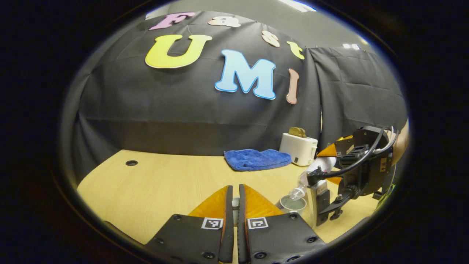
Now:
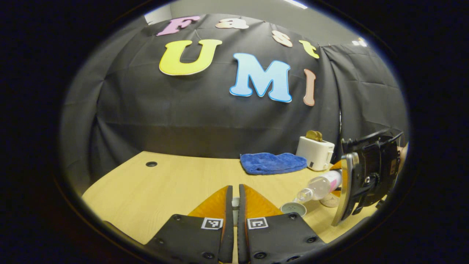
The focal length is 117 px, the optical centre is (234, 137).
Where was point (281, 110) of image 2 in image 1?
[265, 107]
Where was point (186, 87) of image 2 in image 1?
[170, 80]
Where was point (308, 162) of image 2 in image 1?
[292, 158]
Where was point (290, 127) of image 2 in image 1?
[273, 124]
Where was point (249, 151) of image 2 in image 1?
[233, 147]
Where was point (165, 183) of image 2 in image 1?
[148, 183]
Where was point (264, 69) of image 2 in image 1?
[250, 67]
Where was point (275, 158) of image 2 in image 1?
[260, 155]
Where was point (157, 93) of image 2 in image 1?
[140, 86]
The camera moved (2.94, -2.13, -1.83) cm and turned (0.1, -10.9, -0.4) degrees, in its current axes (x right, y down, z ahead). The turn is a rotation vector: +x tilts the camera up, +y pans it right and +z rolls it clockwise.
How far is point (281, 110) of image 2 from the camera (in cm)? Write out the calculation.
In image 1: (265, 107)
Lens distortion: too large to triangulate
Depth by eye ≈ 63.6 cm
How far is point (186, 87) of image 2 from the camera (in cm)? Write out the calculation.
In image 1: (170, 80)
Lens distortion: too large to triangulate
Depth by eye ≈ 51.8 cm
